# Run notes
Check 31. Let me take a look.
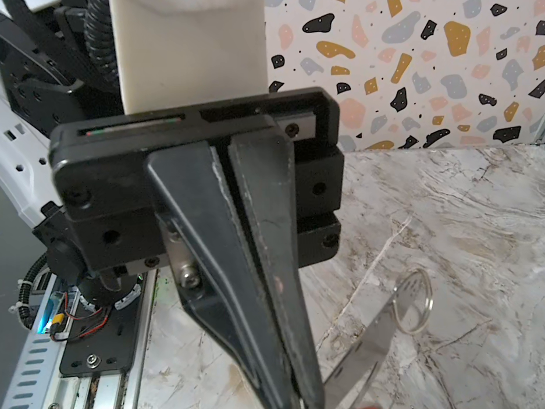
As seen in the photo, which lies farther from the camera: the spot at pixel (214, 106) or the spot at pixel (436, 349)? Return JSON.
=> {"result": "spot at pixel (436, 349)"}
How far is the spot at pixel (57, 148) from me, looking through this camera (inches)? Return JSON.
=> {"result_in": 5.1}
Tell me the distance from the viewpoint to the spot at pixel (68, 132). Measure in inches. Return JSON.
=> {"result_in": 5.4}
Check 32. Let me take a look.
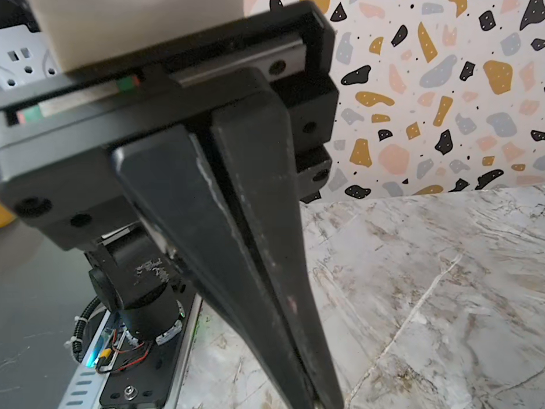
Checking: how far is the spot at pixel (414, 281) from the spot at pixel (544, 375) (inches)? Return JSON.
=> {"result_in": 6.8}
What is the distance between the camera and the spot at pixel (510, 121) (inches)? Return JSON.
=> {"result_in": 25.9}
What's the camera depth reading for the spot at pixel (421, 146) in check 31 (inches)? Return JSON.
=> {"result_in": 30.5}
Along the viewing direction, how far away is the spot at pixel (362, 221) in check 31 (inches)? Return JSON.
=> {"result_in": 22.6}
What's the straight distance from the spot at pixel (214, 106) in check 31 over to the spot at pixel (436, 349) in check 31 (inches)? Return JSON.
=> {"result_in": 16.1}
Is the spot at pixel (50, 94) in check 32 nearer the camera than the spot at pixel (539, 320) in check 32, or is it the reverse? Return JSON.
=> {"result": "spot at pixel (50, 94) in check 32"}
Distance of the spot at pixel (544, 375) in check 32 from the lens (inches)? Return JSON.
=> {"result_in": 14.7}
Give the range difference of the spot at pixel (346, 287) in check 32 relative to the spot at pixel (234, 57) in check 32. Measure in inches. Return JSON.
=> {"result_in": 15.5}
